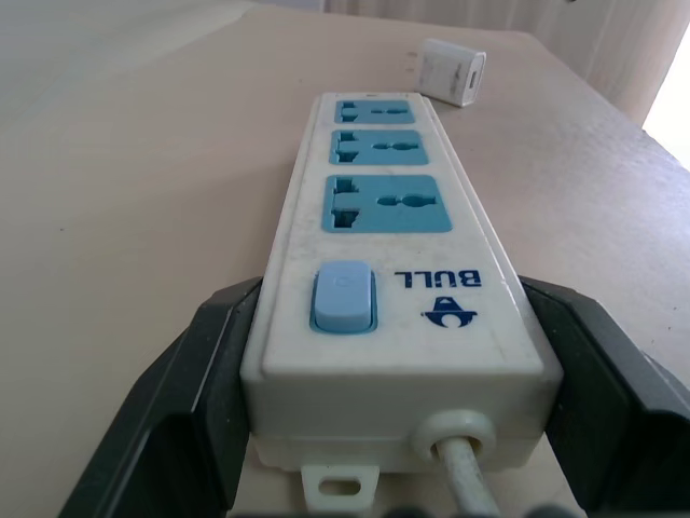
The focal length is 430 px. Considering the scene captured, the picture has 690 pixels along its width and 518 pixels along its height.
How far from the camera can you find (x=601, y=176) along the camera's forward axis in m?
0.225

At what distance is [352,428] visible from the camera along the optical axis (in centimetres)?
7.9

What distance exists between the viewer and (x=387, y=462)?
84mm

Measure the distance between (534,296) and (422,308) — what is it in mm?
23

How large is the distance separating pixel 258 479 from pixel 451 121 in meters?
0.249

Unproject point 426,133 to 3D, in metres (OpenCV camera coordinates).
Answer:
(0.031, -0.050, 0.164)

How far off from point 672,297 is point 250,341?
14.8 cm

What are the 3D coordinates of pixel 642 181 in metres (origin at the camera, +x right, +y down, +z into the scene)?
(0.155, -0.042, 0.220)

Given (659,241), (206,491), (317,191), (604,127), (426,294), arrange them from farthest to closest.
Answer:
(604,127) > (659,241) > (317,191) > (426,294) > (206,491)

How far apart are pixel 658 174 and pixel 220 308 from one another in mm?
252

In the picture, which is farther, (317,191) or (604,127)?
(604,127)

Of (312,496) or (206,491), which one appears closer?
(206,491)

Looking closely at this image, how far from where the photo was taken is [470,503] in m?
0.067

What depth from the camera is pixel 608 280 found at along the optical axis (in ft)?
0.499

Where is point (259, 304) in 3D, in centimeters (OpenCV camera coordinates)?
(-1.7, 0.9, 8.4)

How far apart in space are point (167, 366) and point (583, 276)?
0.475 feet

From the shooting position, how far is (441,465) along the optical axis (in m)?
0.076

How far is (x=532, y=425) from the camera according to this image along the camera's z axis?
0.246 ft

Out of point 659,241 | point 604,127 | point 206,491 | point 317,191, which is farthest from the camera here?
point 604,127

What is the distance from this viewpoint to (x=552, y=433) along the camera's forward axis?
0.073m

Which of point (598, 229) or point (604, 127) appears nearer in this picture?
point (598, 229)

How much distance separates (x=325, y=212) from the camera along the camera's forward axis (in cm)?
11.4
